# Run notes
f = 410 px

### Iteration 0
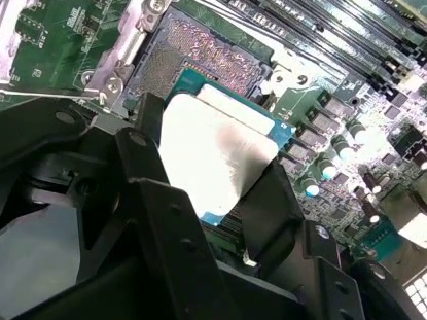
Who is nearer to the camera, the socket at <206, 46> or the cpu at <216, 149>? The cpu
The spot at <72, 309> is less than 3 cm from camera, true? No

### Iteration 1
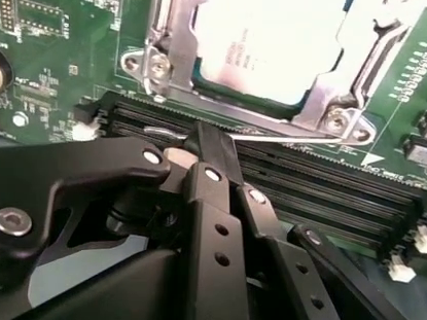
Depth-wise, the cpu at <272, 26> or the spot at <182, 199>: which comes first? The spot at <182, 199>
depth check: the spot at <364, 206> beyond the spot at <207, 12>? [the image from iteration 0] Yes
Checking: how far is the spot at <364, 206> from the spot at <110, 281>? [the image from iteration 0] 21.6 cm
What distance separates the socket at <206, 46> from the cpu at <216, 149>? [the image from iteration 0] 7.7 cm
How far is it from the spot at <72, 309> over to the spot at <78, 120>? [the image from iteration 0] 5.7 cm
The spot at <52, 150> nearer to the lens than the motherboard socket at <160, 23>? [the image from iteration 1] Yes
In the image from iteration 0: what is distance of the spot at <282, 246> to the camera 12.5 cm
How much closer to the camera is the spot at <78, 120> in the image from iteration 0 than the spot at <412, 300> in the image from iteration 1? 8.5 cm
